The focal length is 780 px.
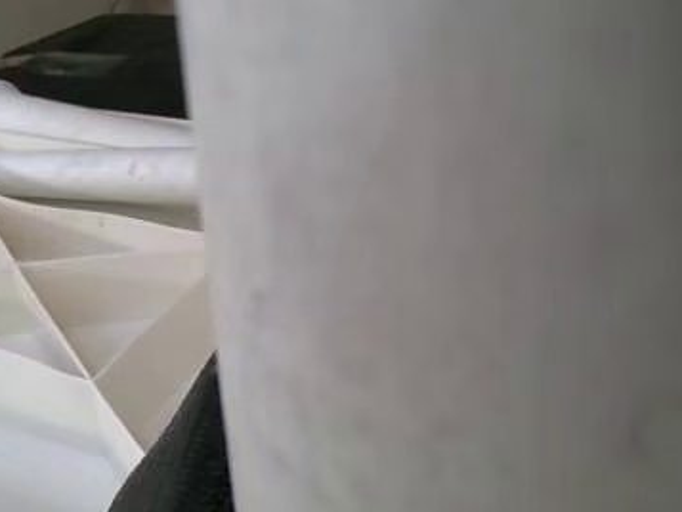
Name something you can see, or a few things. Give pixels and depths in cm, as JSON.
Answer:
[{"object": "leg", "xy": [581, 224], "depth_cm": 4.6}]

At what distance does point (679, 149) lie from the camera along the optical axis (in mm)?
44

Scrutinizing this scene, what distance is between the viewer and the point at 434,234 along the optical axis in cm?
4.7

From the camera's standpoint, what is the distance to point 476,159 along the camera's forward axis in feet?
0.147

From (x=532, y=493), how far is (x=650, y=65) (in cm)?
3.0

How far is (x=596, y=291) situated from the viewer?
0.155ft

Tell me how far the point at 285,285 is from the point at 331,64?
1.6 centimetres

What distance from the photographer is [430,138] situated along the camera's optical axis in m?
0.045

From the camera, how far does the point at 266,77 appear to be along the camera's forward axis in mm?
50

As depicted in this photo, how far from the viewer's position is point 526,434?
0.052m

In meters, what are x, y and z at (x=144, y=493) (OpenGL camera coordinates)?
(-0.017, -0.020, -0.068)

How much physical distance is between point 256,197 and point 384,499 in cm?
2.4

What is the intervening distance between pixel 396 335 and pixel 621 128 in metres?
0.019

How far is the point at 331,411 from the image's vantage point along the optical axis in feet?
0.186

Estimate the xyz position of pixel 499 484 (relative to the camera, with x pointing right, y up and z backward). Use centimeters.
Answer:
(1.1, -1.6, -5.4)
